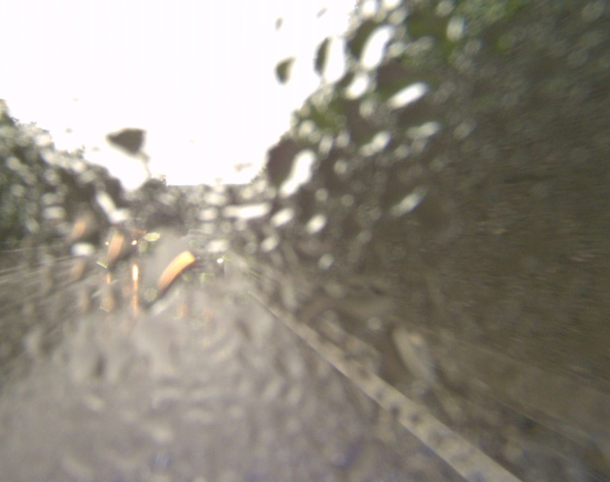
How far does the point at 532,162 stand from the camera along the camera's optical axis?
6.33 m

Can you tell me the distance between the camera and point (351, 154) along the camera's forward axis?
13.4 metres

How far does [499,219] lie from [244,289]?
8.82 m

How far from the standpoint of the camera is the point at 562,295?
17.7 feet

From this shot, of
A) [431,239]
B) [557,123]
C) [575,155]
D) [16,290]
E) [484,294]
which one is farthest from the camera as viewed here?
[16,290]

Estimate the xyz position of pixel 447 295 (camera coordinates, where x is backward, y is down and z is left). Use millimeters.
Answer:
(-7264, 703, -1694)

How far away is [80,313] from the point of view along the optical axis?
988 centimetres

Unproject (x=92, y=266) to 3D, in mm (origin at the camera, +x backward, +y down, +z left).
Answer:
(-23676, 1266, 10598)

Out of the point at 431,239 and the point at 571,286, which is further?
the point at 431,239

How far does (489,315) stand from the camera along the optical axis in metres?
6.22

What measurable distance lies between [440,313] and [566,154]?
2374 mm

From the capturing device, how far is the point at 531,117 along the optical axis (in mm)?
6544

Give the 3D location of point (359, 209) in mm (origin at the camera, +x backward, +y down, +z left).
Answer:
(-11685, -673, -991)

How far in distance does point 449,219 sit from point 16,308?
9170mm

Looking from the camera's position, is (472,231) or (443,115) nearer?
(472,231)

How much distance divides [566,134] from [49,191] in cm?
7418

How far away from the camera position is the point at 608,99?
5561mm

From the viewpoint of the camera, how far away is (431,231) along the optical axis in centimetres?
818

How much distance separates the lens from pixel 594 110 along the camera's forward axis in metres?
5.73

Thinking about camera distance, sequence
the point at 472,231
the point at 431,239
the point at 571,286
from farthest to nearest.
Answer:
the point at 431,239 → the point at 472,231 → the point at 571,286

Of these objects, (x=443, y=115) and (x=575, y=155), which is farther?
(x=443, y=115)

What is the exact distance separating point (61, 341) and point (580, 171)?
6877 millimetres

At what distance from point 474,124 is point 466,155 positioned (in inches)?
17.1
